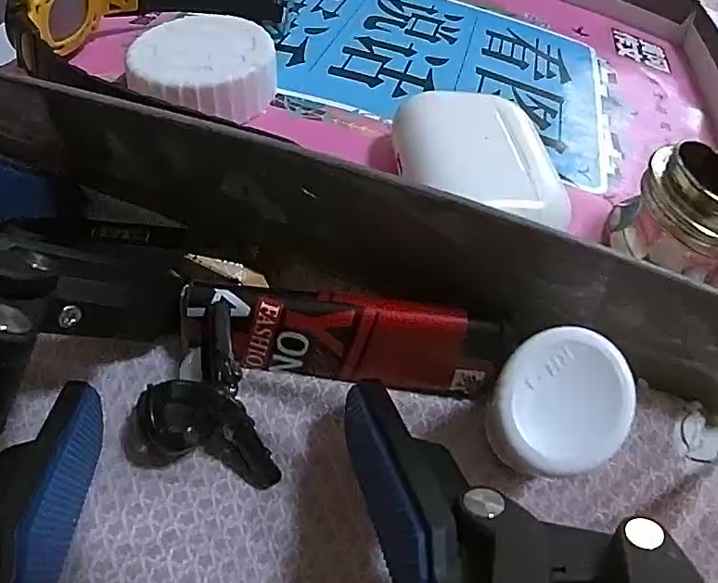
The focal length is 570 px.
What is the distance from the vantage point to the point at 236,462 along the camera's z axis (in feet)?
0.39

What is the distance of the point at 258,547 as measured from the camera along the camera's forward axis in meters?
0.11

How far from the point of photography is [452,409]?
0.14m

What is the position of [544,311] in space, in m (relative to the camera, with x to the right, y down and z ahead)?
(0.045, 0.005, 0.132)

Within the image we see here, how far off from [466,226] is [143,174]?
0.09m

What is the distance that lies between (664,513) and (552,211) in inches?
3.07

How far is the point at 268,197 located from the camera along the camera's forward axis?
0.434ft

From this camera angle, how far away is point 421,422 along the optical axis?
134 mm

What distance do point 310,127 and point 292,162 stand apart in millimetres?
56

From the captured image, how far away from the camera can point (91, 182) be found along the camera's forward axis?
0.15 m

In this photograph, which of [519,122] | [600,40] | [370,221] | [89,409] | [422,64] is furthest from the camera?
[600,40]

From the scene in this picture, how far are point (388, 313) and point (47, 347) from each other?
0.08 meters

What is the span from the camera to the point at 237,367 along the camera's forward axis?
0.12m

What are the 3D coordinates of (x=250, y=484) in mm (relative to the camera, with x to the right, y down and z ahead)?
(-22, 42, 118)

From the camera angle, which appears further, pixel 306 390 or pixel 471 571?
pixel 306 390

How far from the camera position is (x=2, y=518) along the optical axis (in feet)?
0.23

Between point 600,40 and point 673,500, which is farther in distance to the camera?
point 600,40

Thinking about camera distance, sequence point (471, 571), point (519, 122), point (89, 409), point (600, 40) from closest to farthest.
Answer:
1. point (471, 571)
2. point (89, 409)
3. point (519, 122)
4. point (600, 40)

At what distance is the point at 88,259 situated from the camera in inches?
4.19

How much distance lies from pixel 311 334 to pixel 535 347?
0.169ft

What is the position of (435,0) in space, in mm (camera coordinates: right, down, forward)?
(42, -135, 244)

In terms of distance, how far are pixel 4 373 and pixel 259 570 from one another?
0.07 metres

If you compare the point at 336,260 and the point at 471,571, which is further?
the point at 336,260
